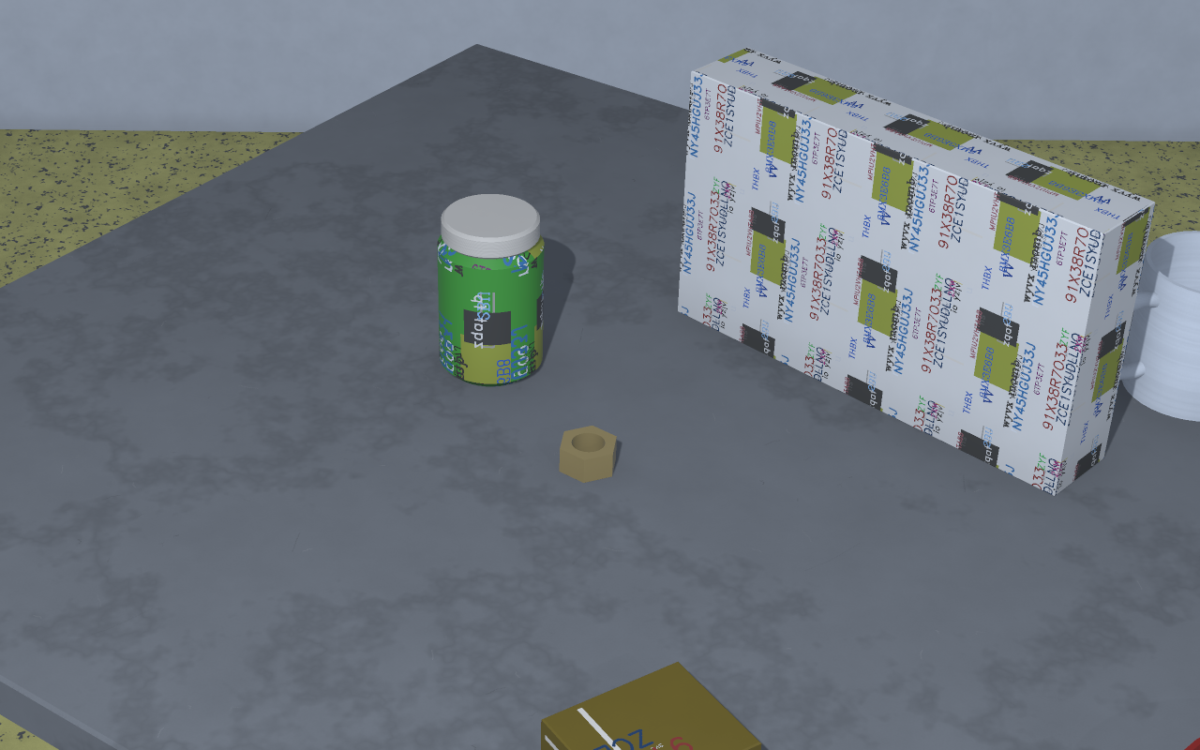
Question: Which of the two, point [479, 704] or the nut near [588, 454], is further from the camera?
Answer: the nut near [588, 454]

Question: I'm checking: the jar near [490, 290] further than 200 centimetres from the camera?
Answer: no

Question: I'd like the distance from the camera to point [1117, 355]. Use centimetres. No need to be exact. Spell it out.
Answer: one hundred sixteen centimetres

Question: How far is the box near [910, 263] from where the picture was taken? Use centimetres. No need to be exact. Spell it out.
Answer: one hundred nineteen centimetres

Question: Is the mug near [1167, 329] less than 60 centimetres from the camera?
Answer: no

